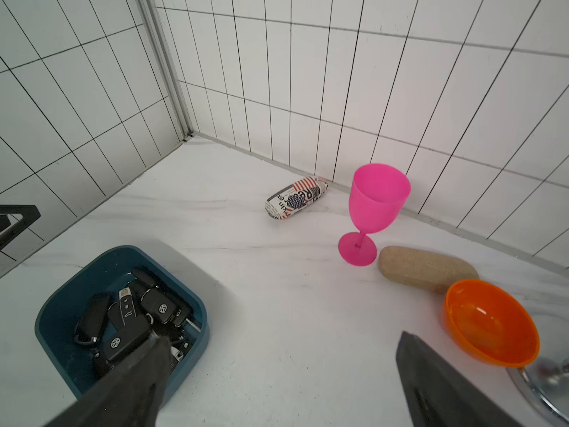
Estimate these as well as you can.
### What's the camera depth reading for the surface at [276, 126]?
Around 61.9 cm.

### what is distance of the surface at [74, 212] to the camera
Around 60.1 cm.

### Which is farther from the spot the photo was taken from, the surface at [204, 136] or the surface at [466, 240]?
The surface at [204, 136].

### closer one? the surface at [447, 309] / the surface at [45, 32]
The surface at [447, 309].

